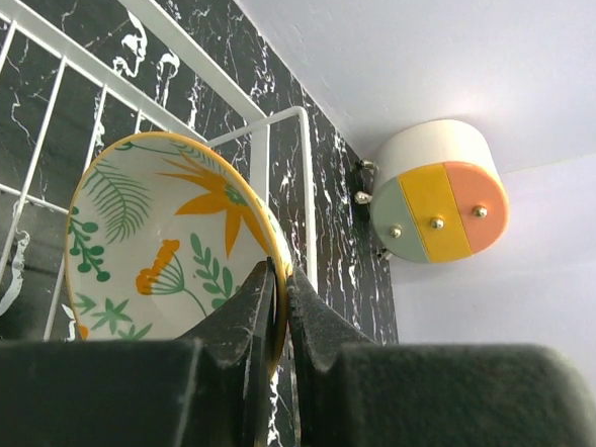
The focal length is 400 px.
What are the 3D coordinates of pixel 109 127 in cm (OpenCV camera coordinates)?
(-13.8, -7.0, 28.5)

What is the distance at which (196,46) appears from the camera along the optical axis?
212mm

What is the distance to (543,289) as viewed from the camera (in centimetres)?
79.4

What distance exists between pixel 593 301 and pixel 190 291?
2.738 feet

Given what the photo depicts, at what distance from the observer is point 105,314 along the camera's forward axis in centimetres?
18.3

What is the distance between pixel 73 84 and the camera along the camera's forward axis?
266mm

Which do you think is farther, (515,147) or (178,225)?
(515,147)

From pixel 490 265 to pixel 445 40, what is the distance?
18.88 inches

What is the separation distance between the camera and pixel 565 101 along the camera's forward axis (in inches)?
28.59

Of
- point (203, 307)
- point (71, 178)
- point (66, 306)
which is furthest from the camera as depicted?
point (71, 178)

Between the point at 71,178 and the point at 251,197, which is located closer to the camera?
the point at 251,197

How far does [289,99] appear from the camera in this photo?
0.604m

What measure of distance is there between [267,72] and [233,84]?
34.1 cm

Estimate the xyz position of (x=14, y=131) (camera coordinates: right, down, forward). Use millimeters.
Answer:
(-165, -53, 223)

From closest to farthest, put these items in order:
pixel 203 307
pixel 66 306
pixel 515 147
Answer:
1. pixel 203 307
2. pixel 66 306
3. pixel 515 147

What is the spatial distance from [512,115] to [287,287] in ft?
2.611

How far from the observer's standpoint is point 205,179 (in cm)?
17.2

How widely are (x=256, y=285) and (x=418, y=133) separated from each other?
2.339 ft

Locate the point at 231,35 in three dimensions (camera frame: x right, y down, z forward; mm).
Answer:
(-82, -230, 482)

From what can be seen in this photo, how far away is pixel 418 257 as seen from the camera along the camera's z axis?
2.611ft

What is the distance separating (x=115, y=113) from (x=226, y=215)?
0.575 ft

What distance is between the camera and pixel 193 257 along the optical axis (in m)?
0.186

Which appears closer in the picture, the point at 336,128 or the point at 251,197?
the point at 251,197
